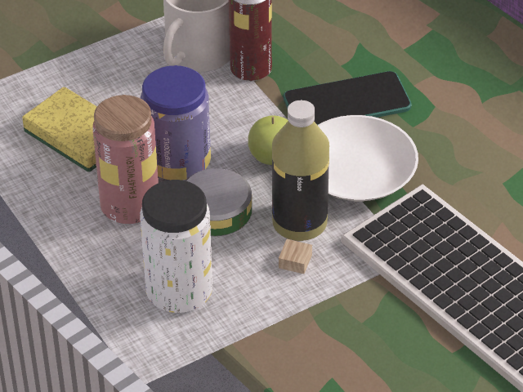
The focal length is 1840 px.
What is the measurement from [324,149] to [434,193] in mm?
197

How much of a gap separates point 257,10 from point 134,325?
440mm

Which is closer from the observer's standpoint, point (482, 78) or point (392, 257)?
point (392, 257)

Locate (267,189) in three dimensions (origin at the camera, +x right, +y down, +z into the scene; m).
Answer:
(0.007, -0.008, 2.192)

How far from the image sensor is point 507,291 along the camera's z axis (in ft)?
6.74

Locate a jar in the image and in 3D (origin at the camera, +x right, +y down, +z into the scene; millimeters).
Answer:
[176, 246], at (-91, 54, 1971)

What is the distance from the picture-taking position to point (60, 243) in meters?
2.13

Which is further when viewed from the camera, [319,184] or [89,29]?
[89,29]

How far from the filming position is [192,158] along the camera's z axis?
217.6 centimetres

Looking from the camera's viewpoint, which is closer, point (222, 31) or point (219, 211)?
point (219, 211)

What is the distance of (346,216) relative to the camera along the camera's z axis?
7.085 feet

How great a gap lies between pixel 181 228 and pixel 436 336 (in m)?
0.31

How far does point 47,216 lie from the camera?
2.16m

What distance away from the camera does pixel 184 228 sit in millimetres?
1958

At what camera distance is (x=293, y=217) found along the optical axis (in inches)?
82.92

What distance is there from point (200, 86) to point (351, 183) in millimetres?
218

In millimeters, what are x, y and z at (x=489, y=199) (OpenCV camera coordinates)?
(270, 4, 2178)

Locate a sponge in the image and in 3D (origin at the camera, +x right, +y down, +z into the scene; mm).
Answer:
(64, 126), at (-239, -84, 2233)

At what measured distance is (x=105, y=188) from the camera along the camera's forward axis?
2117 mm
